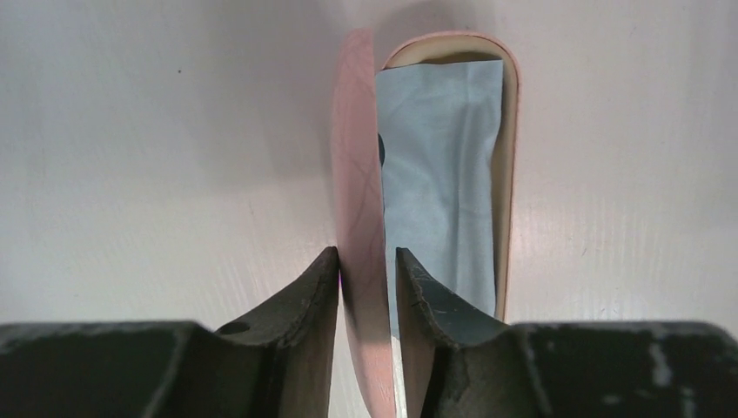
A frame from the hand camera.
the light-blue cloth at (439, 166) depth from viewpoint:
0.191 m
nearer item, the point at (73, 158) vs the open pink case at (358, 174):
the open pink case at (358, 174)
the point at (570, 279) compared to the point at (156, 67), nearer:
the point at (156, 67)
